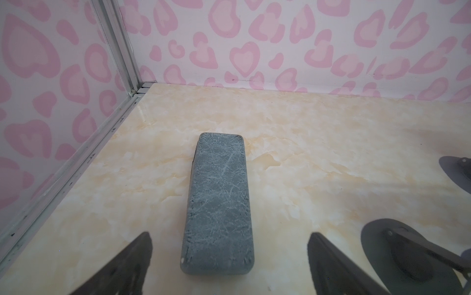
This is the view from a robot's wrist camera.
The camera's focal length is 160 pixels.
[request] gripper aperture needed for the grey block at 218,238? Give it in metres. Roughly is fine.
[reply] approx. 0.07 metres
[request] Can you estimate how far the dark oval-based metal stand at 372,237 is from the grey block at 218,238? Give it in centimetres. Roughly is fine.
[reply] approx. 18 centimetres
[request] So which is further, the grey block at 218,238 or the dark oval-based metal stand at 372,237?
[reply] the dark oval-based metal stand
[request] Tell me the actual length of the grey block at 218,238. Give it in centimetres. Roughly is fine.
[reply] approx. 16 centimetres
